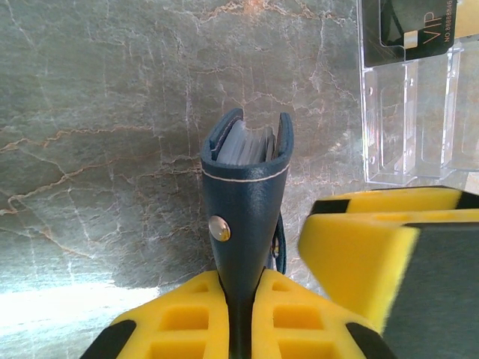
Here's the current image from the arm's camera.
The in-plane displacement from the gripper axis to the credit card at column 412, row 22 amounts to 0.120 metres right and 0.082 metres up.
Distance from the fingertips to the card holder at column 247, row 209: 0.040 metres.
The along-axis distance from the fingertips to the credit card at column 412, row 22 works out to 0.165 metres.
